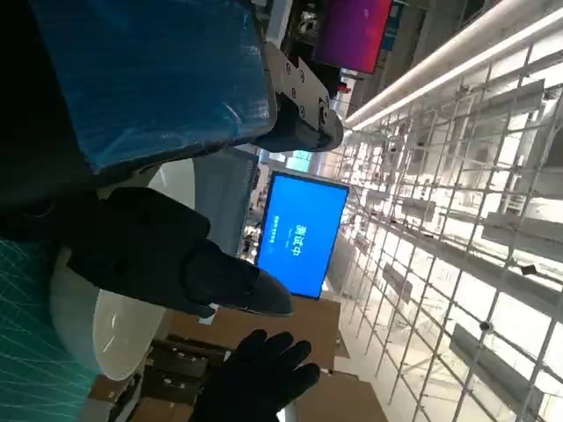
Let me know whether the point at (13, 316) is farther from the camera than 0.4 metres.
No
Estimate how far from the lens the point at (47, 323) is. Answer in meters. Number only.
0.262
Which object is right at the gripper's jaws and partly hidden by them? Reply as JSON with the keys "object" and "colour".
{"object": "dish", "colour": "white"}
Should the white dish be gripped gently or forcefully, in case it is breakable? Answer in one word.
Gently
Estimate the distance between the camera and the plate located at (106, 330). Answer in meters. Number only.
0.359
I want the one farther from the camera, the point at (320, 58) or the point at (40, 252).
point at (320, 58)
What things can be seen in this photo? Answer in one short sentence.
There is a white dish, a dark gripper, a black-gloved hand, lit screens, brown cardboard boxes, a metal wire grid and a green surface.
